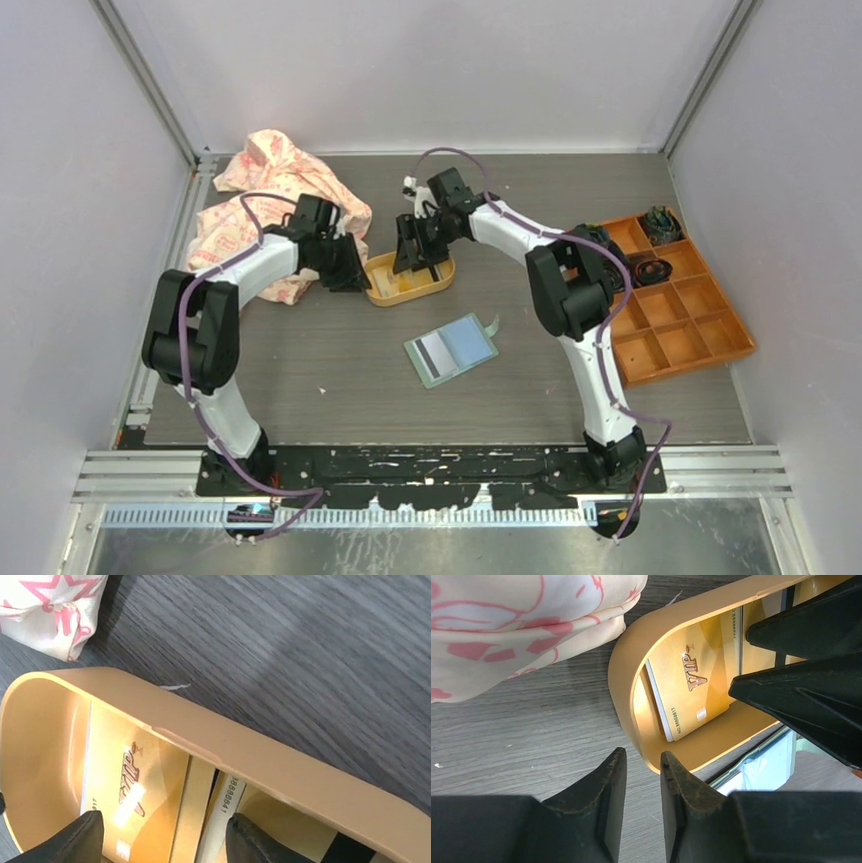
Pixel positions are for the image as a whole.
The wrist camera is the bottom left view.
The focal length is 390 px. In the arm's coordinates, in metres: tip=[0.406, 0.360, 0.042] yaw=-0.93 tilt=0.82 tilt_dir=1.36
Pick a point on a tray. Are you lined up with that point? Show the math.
Tray: at (295, 778)
Going straight down, the gripper lands at: (180, 809)
Error right in the image ~ 0.050 m
Error up in the image ~ 0.027 m
Image right, in the arm's axes = (cos(yaw), sin(yaw)) = (cos(-0.93), sin(-0.93)) = (0.598, -0.802)
Image up, in the arm's axes = (-sin(yaw), cos(yaw)) = (0.802, 0.598)
Move = error right * image right + error up * image up = 0.050 * (0.598, -0.802) + 0.027 * (0.802, 0.598) = (0.052, -0.024) m
Goal = tip + move = (0.406, 0.360) + (0.052, -0.024) = (0.458, 0.336) m
Distance to move = sqrt(0.052**2 + (-0.024)**2) = 0.057 m
Lined up (within 0.02 m)? 0.057 >= 0.02, so no
